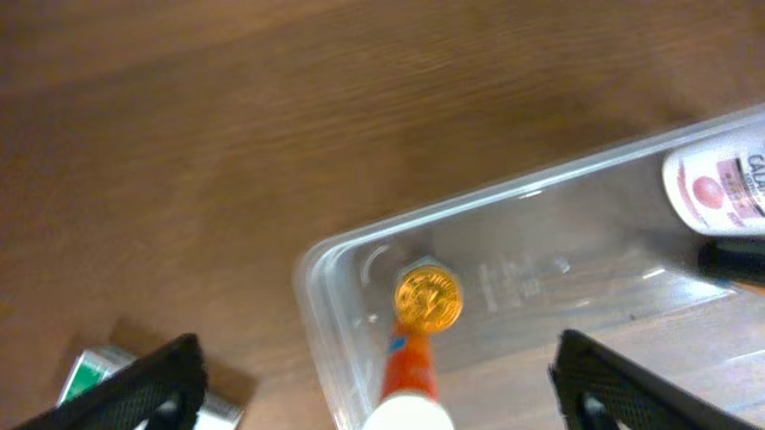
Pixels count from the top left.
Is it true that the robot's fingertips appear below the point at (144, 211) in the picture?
yep

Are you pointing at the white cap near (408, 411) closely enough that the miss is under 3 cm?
nope

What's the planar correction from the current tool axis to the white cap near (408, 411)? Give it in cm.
right 1.0 cm / down 5.9 cm

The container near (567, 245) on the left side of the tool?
nope

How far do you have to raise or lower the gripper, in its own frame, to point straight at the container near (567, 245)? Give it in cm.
down 7.1 cm

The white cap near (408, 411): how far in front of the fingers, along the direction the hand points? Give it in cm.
2.9 cm

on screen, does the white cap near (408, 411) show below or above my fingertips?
below

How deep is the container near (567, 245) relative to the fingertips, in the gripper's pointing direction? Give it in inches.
6.8 in

